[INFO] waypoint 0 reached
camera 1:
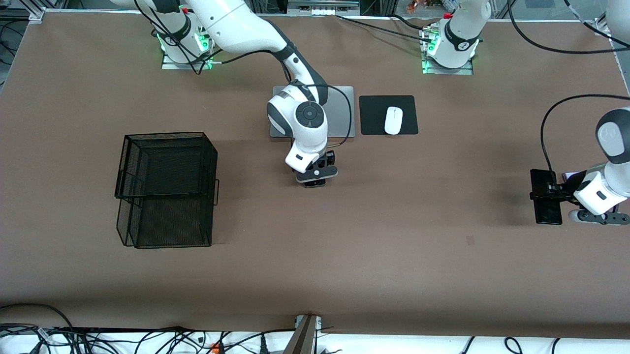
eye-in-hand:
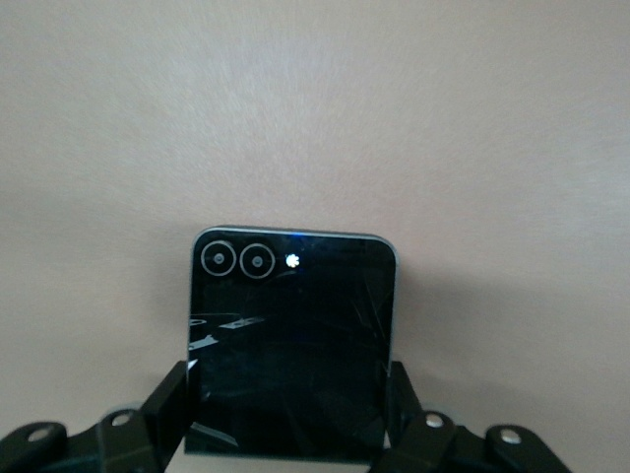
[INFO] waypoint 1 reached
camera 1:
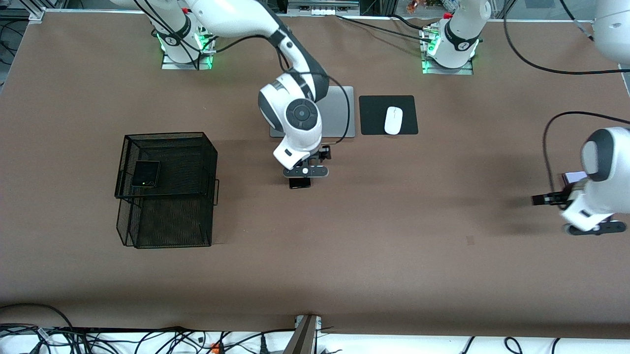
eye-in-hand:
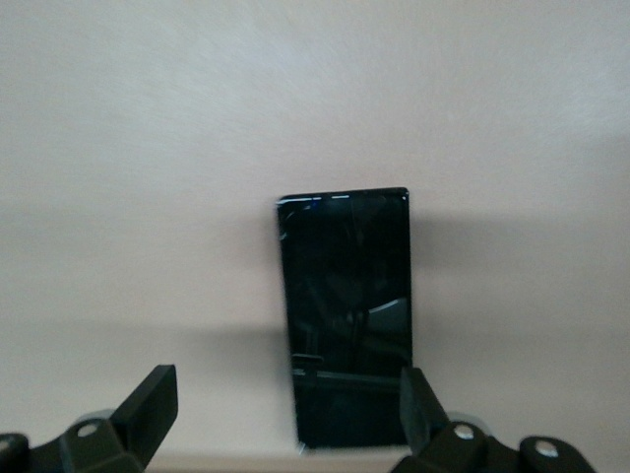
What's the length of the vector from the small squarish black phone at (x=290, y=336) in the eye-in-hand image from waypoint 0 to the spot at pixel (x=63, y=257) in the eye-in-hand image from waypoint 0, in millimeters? 111 millimeters
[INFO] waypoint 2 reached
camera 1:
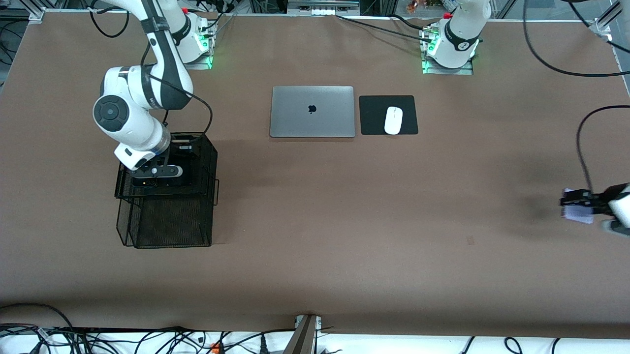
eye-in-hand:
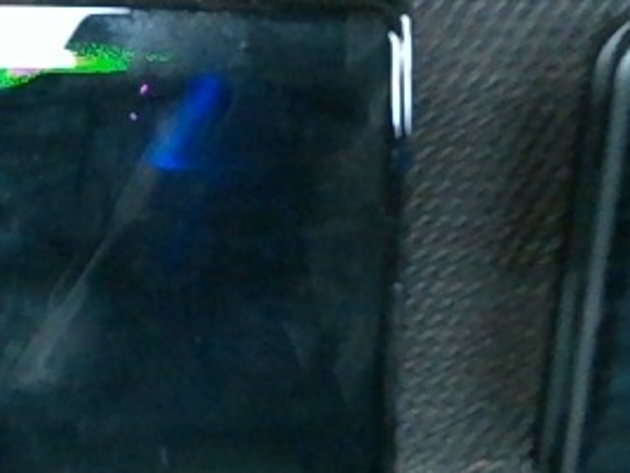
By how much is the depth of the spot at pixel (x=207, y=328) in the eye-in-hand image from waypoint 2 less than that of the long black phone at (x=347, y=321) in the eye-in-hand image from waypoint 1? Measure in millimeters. 66 millimeters
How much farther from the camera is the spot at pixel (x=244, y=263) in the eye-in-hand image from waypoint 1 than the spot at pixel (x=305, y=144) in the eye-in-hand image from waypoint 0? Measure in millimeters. 54 millimeters
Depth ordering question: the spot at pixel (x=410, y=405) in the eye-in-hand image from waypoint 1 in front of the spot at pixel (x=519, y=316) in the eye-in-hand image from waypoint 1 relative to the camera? yes
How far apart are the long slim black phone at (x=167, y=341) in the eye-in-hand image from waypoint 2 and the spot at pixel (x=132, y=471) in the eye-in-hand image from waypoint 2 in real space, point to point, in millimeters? 24 millimeters
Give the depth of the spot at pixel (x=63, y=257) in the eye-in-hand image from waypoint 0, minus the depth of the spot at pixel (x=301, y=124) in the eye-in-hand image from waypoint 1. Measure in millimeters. -35 millimeters
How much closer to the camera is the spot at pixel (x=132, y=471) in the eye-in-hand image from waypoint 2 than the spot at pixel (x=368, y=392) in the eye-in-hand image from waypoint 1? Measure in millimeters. 69 millimeters
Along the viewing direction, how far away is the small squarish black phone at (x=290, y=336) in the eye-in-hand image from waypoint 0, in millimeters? 136 millimeters
